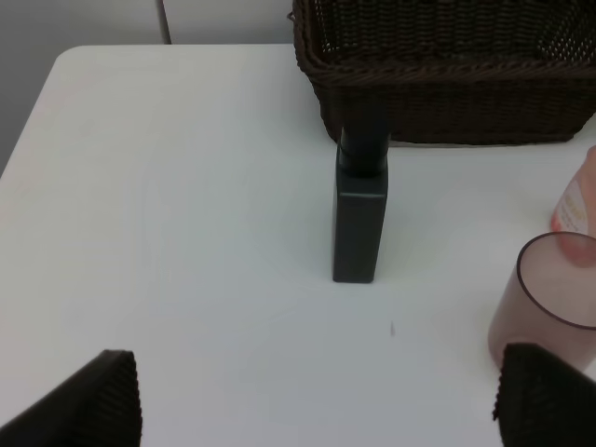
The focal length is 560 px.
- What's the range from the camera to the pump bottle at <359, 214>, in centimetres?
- 37.5 cm
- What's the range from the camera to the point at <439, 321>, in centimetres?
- 42.4 cm
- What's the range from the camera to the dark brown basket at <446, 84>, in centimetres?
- 46.8 cm
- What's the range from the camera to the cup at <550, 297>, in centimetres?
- 37.4 cm
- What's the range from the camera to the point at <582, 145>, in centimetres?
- 54.2 cm
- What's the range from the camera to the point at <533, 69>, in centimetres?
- 44.9 cm
